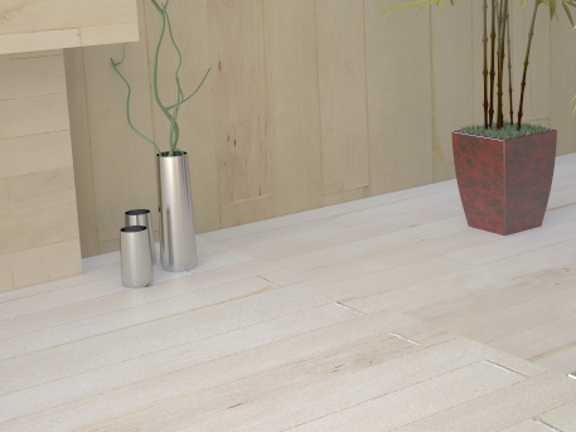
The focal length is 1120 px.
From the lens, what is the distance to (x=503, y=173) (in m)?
2.87

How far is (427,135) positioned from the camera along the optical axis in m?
3.54

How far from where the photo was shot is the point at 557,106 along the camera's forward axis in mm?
3871

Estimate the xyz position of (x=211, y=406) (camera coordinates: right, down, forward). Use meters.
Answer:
(-0.13, 0.33, 1.98)

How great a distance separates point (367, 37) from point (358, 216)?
0.55m

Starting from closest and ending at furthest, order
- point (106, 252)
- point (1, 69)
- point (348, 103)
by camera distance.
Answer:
1. point (1, 69)
2. point (106, 252)
3. point (348, 103)

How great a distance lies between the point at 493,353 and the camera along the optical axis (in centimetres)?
214

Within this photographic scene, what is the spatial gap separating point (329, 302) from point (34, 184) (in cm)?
77

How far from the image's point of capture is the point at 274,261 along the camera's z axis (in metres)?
2.82

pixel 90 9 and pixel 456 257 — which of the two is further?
pixel 456 257

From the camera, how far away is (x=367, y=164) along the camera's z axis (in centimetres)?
342

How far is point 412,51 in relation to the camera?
3.45 m

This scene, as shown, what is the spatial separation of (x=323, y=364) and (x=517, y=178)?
100 cm

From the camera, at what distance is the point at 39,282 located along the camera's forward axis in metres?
2.73

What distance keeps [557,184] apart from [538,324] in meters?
1.29

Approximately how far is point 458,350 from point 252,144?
1189 millimetres

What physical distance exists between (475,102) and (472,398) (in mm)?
1854

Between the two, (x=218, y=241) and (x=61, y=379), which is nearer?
(x=61, y=379)

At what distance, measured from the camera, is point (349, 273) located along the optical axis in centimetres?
269

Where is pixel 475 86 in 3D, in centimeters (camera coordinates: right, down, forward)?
(62, -43, 363)

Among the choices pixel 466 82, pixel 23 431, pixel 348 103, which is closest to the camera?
pixel 23 431

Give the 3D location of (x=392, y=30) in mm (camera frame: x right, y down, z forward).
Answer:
(321, -568, 3387)
